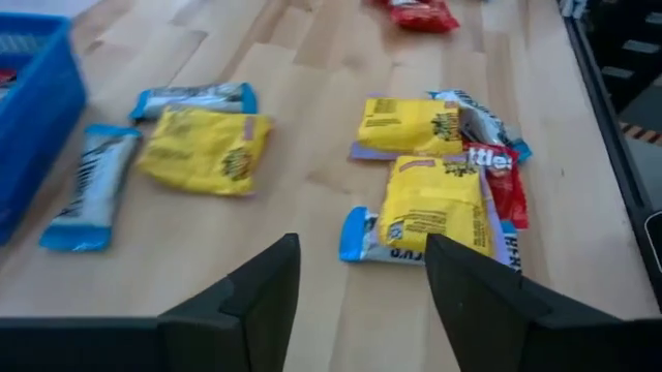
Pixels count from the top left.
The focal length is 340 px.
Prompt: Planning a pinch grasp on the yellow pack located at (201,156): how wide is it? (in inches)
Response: 2.7 inches

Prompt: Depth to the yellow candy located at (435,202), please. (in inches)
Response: 7.6 inches

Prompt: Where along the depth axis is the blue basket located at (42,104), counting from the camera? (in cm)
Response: 19.9 centimeters

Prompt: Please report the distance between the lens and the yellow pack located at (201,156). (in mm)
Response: 215 millimeters

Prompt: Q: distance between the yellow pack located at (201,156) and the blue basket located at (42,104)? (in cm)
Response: 9.6 centimeters

